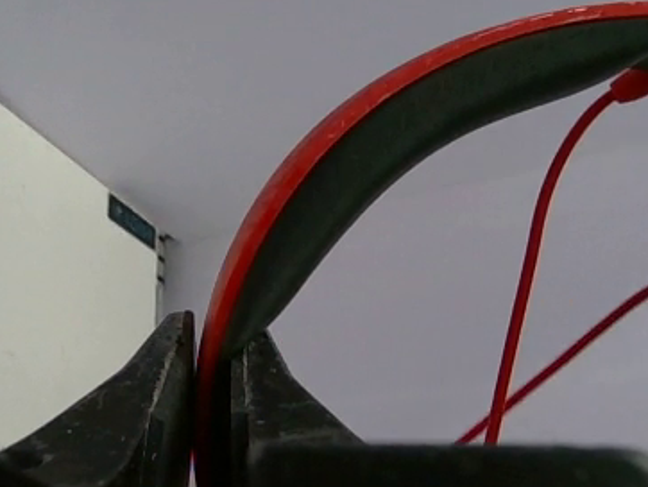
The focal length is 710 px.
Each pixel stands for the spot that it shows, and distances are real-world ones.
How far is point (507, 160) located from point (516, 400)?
0.27 meters

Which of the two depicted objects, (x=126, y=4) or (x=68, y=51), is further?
(x=68, y=51)

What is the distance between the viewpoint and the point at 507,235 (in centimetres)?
83.5

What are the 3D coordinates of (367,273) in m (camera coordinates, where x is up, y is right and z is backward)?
(-0.036, 0.051, -0.868)

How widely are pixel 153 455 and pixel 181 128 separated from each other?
2.211 feet

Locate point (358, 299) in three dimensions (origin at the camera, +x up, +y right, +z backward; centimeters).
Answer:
(-6.8, 4.0, -85.8)

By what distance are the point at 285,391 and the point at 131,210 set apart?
78.2 cm

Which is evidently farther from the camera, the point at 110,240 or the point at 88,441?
the point at 110,240

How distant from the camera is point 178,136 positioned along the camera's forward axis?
2.406ft

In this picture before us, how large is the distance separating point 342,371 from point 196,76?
0.38 m

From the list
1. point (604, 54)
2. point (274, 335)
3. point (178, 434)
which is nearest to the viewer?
point (178, 434)

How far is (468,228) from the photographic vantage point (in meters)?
0.85

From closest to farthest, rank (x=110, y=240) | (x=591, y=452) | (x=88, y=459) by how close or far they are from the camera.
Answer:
(x=591, y=452), (x=88, y=459), (x=110, y=240)

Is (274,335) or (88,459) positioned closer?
(88,459)

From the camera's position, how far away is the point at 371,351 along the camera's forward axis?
83.0 cm

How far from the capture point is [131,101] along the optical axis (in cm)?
67.1

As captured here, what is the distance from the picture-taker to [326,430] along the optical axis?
3.22 inches

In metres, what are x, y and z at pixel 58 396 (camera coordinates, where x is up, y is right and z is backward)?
(-0.146, -0.252, -0.642)

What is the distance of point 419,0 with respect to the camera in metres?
0.60

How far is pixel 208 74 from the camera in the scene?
0.65 m

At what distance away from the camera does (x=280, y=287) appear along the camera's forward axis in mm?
124

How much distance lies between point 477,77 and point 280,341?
757 millimetres

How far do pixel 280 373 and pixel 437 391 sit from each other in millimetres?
715
